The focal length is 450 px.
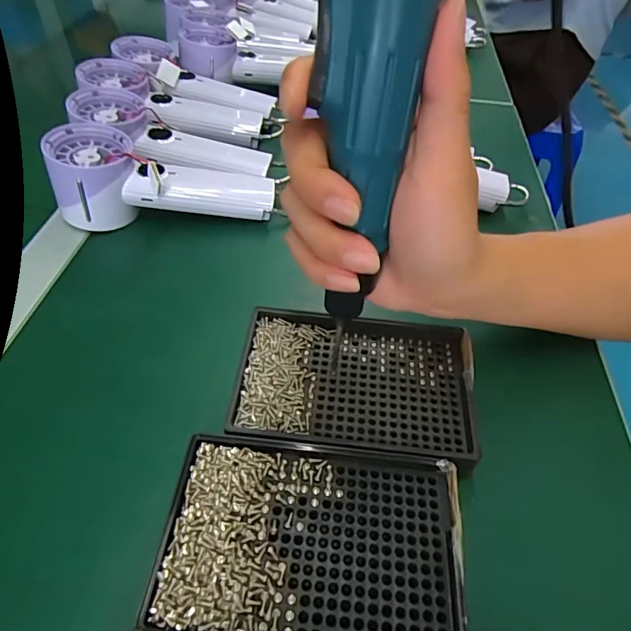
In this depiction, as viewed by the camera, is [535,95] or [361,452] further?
[535,95]

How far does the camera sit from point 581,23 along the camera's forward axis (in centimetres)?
86.8

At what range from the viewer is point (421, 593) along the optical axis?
0.659ft

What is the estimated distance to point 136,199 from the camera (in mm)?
362

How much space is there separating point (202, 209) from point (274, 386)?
0.608ft

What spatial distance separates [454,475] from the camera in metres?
0.23

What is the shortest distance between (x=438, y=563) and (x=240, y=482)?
0.10m

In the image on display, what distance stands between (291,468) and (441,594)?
0.09 meters

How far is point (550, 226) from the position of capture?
410 millimetres

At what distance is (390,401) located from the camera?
0.27 metres

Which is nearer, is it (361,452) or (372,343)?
(361,452)

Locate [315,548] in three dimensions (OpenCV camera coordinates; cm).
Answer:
(0.0, 11.0, 21.0)

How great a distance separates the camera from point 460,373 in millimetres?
279

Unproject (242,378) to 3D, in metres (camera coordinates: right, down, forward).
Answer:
(-0.043, 0.037, 0.263)

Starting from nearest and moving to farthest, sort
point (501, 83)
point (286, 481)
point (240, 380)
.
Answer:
point (286, 481), point (240, 380), point (501, 83)

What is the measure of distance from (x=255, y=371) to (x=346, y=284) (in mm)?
92

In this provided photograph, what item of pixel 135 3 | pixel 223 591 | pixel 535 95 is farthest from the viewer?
pixel 135 3

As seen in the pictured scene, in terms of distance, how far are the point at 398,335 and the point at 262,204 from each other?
0.17 m

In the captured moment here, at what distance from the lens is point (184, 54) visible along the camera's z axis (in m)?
0.51

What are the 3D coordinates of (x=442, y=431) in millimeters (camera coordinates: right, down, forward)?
(73, 66, 255)

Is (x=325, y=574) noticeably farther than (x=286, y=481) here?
No

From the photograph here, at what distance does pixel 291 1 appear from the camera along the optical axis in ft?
2.26

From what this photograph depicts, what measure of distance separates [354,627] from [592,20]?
111.5cm
